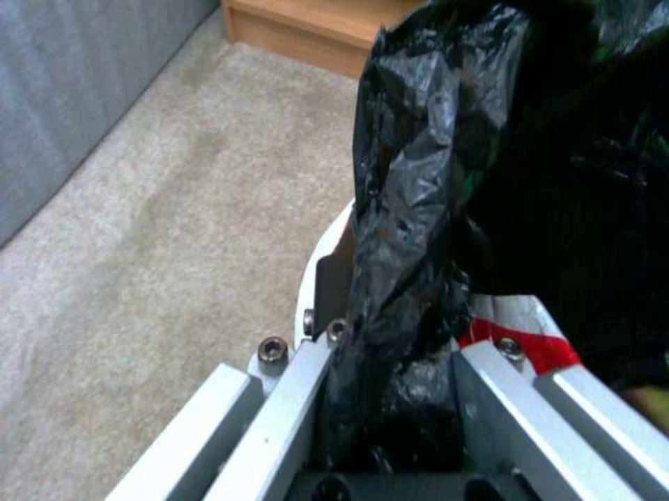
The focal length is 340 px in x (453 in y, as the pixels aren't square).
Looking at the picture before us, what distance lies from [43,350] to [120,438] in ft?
0.43

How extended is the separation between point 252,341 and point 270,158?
0.23 m

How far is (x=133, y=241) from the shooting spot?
0.45m

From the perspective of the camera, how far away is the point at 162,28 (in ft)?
1.96

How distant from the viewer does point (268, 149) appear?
1.756ft

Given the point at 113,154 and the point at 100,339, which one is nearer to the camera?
the point at 100,339

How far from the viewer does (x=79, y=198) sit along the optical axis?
479 mm

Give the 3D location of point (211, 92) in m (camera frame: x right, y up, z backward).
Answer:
(-0.216, 0.209, -0.599)

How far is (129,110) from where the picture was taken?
0.57m

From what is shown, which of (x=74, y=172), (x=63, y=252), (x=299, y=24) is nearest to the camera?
(x=63, y=252)

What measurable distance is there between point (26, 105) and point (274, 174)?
0.31 metres

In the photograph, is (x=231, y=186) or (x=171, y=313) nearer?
(x=171, y=313)

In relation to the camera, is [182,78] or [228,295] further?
[182,78]

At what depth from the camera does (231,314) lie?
0.41 m

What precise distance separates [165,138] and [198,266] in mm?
208

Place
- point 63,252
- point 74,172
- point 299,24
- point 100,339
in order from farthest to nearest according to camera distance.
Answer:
point 299,24 > point 74,172 > point 63,252 > point 100,339

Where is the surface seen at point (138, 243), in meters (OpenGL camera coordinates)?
(-0.258, 0.007, -0.447)

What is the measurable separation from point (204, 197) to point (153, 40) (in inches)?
10.53

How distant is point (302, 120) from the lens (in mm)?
569

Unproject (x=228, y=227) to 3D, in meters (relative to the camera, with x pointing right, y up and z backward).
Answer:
(-0.143, 0.023, -0.464)

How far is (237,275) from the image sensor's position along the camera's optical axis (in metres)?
0.43

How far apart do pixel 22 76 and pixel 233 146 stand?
0.835 ft

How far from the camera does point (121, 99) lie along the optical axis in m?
0.55
